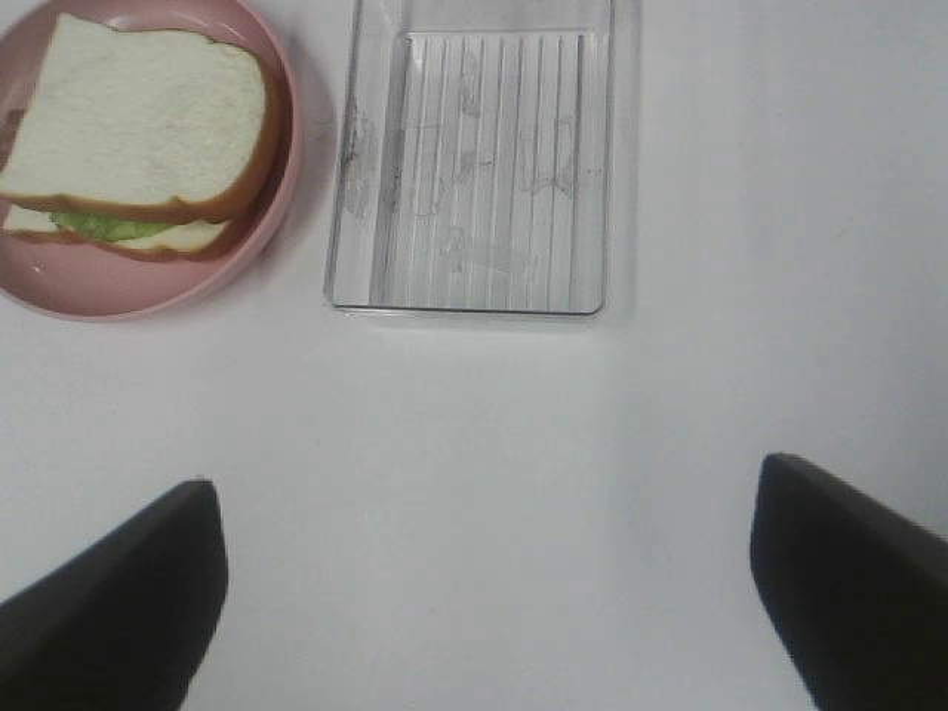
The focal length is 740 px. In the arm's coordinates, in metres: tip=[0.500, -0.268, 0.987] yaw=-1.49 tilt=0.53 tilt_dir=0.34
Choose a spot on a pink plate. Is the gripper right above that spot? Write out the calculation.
Pink plate: pixel (80, 282)
Where the gripper would land: (537, 466)
Offset right in the image ≈ -0.253 m
Offset up in the image ≈ 0.099 m
Image right, in the arm's axes = (cos(yaw), sin(yaw)) = (cos(-1.49), sin(-1.49)) = (0.081, -0.997)
Image up, in the arm's axes = (-sin(yaw), cos(yaw)) = (0.997, 0.081)
Move = offset right · image right + offset up · image up = -0.253 · (0.081, -0.997) + 0.099 · (0.997, 0.081) = (0.078, 0.260) m
Goal = tip + move = (0.500, -0.268) + (0.078, 0.260) = (0.578, -0.008) m
Distance to move = √(0.078² + 0.260²) = 0.271 m
Lined up (within 0.02 m)? 0.271 ≥ 0.02, so no
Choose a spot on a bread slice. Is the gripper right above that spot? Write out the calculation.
Bread slice: pixel (150, 126)
Where the gripper would land: (537, 466)
Offset right in the image ≈ -0.190 m
Offset up in the image ≈ 0.168 m
Image right, in the arm's axes = (cos(yaw), sin(yaw)) = (cos(-1.49), sin(-1.49)) = (0.081, -0.997)
Image up, in the arm's axes = (-sin(yaw), cos(yaw)) = (0.997, 0.081)
Move = offset right · image right + offset up · image up = -0.190 · (0.081, -0.997) + 0.168 · (0.997, 0.081) = (0.152, 0.203) m
Goal = tip + move = (0.500, -0.268) + (0.152, 0.203) = (0.652, -0.065) m
Distance to move = √(0.152² + 0.203²) = 0.254 m
Lined up (within 0.02 m)? 0.254 ≥ 0.02, so no
